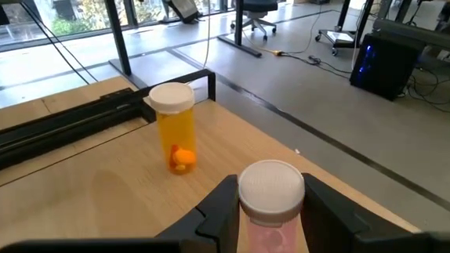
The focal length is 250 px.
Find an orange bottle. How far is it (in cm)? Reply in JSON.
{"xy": [173, 128], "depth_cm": 16.1}
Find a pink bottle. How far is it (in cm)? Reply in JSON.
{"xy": [270, 215], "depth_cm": 8.6}
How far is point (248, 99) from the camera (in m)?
2.210
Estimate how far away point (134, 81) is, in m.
2.288
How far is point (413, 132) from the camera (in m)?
1.974
